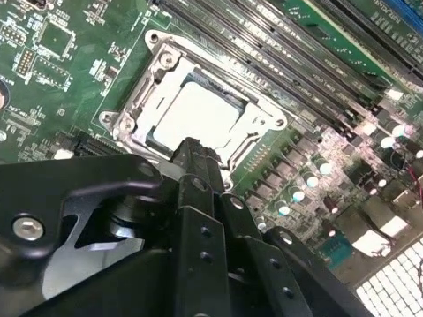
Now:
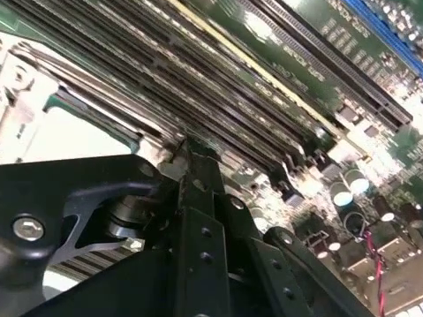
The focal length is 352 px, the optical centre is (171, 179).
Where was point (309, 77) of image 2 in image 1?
[361, 52]
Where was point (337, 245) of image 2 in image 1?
[384, 182]
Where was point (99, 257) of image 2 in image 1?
hidden
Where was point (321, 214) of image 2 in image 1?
[369, 160]
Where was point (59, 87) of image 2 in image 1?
[194, 68]
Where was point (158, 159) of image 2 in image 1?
[253, 122]
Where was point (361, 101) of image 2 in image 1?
[399, 64]
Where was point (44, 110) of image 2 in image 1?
[181, 86]
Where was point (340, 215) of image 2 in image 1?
[386, 156]
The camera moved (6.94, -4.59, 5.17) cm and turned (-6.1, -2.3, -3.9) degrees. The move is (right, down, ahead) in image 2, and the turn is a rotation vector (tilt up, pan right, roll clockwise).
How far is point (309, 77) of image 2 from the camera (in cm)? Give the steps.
Same point in image 1: (361, 52)
Lens distortion: small
Corrected for the turn = (361, 52) rotated by (6.1, 2.3, 3.9) degrees = (399, 19)
Parallax in x = 399 - 309 = 90 px
Pixels from centre = 399 - 171 = 228 px
Depth = (focal length * move right - pixels from centre * move ahead) / parallax = (352 * 6.94 - 228 * 5.17) / 90 = (2442.88 - 1178.76) / 90 = 1264.12 / 90 = 14.0 cm
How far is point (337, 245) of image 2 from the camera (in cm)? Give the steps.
Same point in image 1: (384, 182)
Lens distortion: small
Corrected for the turn = (384, 182) rotated by (6.1, 2.3, 3.9) degrees = (405, 159)
Parallax in y = 159 - 245 = -86 px
Pixels from centre = 159 - 179 = -20 px
Depth = (focal length * move down - pixels from centre * move ahead) / parallax = (352 * (-4.59) - (-20) * 5.17) / (-86) = (-1615.68 - (-103.4)) / (-86) = -1512.28 / (-86) = 17.6 cm
